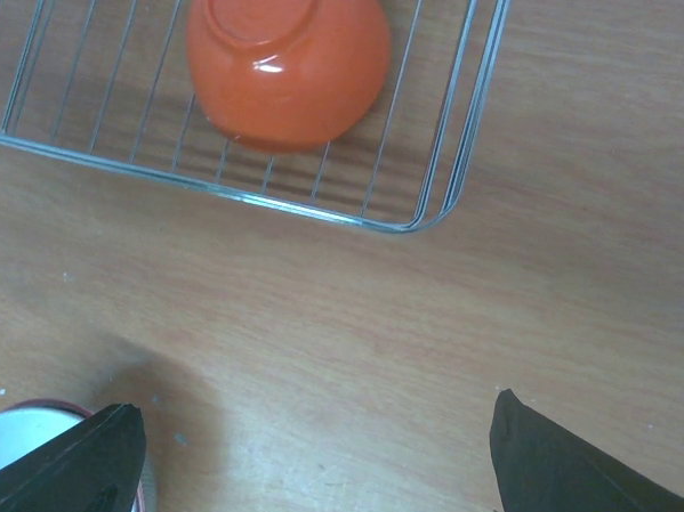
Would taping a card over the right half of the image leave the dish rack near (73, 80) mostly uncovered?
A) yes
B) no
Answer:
A
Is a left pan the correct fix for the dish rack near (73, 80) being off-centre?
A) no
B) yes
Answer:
B
